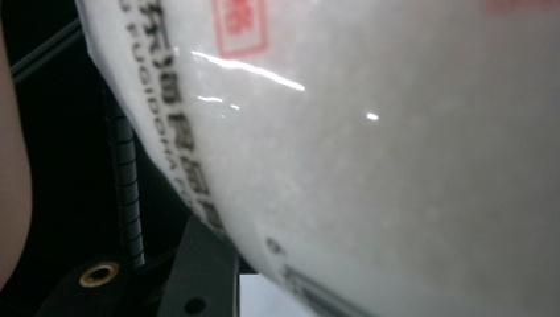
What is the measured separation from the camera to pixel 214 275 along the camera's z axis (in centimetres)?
7.0
